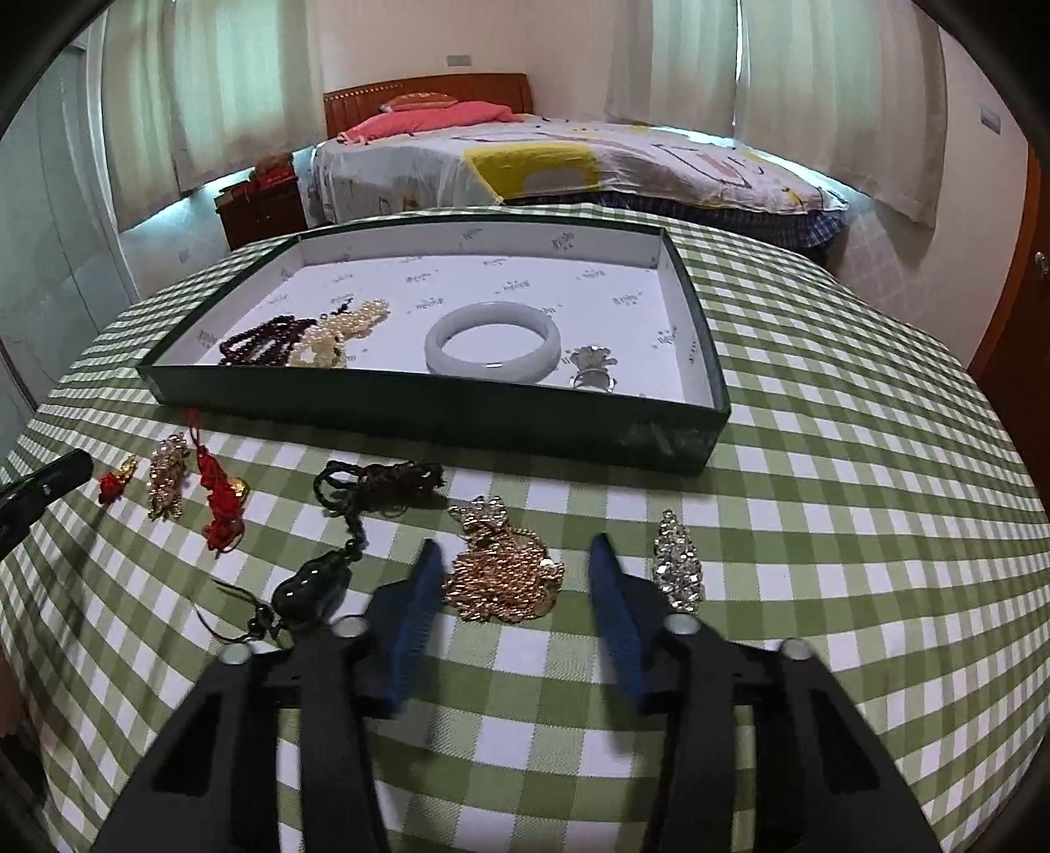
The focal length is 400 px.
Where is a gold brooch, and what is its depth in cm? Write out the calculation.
Position in the image: (508, 579)
Opposite edges: (456, 557), (560, 563)
Span in the image = sqrt((560 - 456)**2 + (563 - 557)**2) = 104 px
Physical span ~ 3.4 cm
Distance from the camera = focal length * physical span / span in the image = 400 * 3.4 / 104 = 13.1 cm
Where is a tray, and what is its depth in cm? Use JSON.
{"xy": [614, 285], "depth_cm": 25.5}
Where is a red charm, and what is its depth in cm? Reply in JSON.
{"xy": [224, 531], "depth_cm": 13.0}
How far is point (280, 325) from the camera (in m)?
0.23
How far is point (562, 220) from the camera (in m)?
0.27
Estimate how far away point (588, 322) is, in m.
0.22
